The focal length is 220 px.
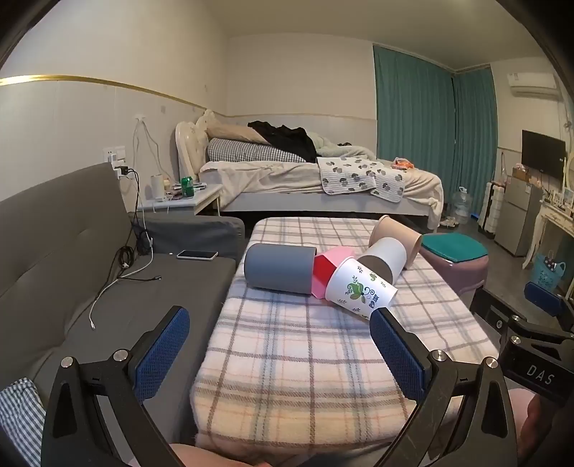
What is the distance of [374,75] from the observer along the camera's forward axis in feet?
7.31

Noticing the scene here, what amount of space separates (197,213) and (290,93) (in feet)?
7.60

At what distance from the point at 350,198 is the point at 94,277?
61.46 inches

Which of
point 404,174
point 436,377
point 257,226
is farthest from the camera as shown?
point 404,174

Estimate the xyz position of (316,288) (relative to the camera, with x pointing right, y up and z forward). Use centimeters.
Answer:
(5.5, -6.1, 31.2)

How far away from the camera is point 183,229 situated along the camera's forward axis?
85.6 cm

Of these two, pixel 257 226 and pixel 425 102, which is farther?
pixel 425 102

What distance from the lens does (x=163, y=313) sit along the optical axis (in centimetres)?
55.4

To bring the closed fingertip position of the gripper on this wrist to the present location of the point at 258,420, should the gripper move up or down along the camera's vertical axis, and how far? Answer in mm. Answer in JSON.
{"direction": "down", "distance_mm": 122}

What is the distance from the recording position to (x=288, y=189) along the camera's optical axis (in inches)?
59.59

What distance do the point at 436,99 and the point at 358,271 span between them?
3.90 m

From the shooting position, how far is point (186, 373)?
15.81 inches

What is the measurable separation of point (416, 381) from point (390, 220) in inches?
15.54

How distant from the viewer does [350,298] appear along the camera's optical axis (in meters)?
0.26

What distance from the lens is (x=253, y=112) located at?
2571 millimetres

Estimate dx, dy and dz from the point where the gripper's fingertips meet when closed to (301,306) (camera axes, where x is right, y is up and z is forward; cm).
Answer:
(3.2, -5.0, 17.4)

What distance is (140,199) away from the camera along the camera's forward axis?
1067 millimetres

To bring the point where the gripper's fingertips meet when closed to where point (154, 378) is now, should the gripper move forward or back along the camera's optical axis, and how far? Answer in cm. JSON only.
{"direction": "back", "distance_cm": 6.6}

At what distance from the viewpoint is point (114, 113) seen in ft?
2.38

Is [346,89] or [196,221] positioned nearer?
[196,221]

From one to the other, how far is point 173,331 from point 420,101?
12.678 ft

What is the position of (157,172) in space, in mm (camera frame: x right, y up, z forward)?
(-782, 472, 1217)

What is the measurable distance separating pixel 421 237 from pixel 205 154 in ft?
5.68

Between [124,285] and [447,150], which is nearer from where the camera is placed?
[124,285]

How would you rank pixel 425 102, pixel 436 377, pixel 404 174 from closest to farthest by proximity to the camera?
pixel 436 377 < pixel 404 174 < pixel 425 102

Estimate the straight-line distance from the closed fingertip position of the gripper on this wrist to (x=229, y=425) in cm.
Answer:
13.5

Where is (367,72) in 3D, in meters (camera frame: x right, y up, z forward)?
(1.262, 2.459, 2.225)
